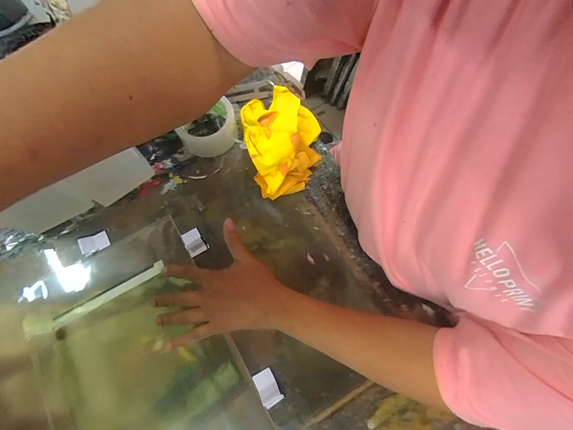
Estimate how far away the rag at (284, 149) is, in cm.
46.7
